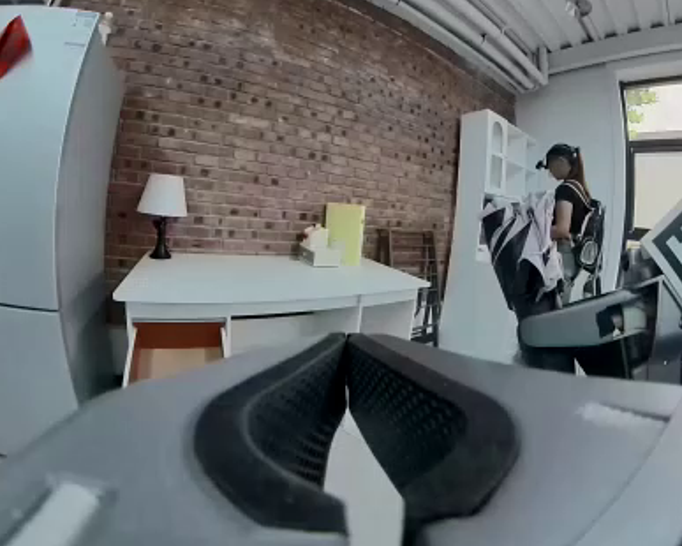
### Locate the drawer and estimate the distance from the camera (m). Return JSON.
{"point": [175, 351], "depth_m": 0.84}

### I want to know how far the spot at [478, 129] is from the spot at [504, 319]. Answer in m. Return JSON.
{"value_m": 1.44}

